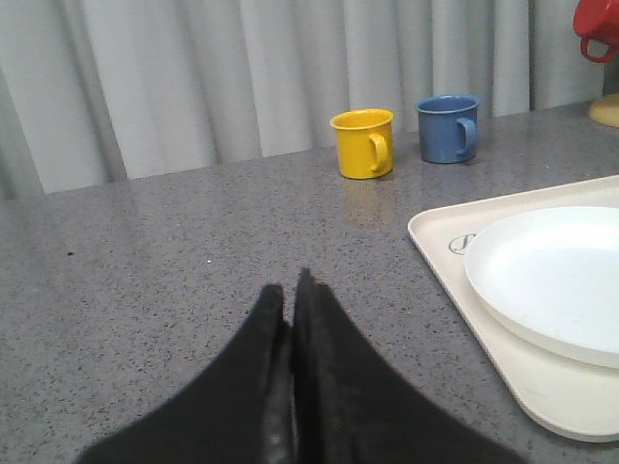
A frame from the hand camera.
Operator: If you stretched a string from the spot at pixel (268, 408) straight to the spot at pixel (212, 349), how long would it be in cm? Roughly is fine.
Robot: About 32cm.
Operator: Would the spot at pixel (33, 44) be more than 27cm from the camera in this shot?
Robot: Yes
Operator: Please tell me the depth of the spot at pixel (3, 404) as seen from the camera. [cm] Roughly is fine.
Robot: Depth: 37cm.
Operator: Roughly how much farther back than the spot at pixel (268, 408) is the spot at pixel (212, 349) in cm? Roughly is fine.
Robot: Depth difference is 31cm.
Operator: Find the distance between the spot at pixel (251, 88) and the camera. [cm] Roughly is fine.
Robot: It's 73cm away.
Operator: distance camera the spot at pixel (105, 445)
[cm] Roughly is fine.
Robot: Estimated at 6cm.
